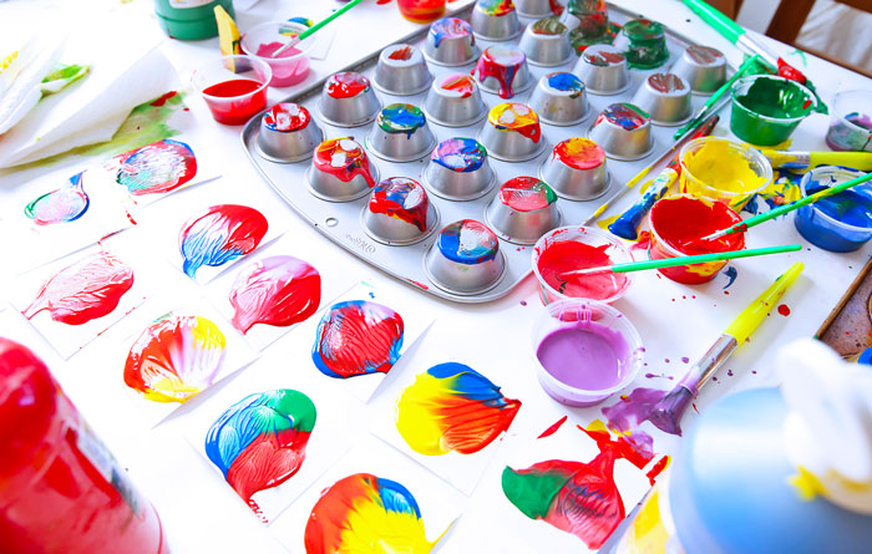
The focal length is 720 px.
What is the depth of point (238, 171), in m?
0.515
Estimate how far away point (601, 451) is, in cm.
37.8
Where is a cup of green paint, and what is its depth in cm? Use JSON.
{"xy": [769, 108], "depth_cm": 56.4}
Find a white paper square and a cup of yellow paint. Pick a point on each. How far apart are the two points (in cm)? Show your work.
White paper square: at (319, 442), depth: about 37.8 cm
Cup of yellow paint: at (724, 171), depth: about 51.2 cm
Gap across the image: about 31.3 cm
Depth gap = 51.2 - 37.8 = 13.4 cm
Straight-line distance = sqrt(gap across the image^2 + depth gap^2) = sqrt(31.3^2 + 13.4^2) = 34.0 cm
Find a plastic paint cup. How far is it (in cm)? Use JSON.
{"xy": [584, 351], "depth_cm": 40.8}
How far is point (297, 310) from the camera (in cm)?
43.3
